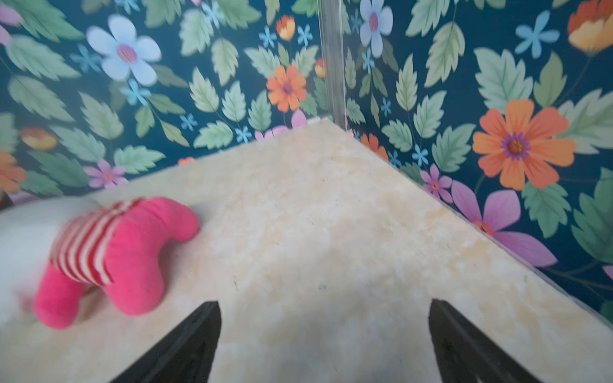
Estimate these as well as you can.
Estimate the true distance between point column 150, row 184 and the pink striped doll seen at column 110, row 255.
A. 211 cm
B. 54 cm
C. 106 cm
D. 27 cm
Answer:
D
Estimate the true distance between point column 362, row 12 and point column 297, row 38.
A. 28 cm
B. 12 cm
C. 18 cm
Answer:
B
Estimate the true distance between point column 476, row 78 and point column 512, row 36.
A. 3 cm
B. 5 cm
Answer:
B
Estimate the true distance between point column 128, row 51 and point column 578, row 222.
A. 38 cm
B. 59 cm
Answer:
B
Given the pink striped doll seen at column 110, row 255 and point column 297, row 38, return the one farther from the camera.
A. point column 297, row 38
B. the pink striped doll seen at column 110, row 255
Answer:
A
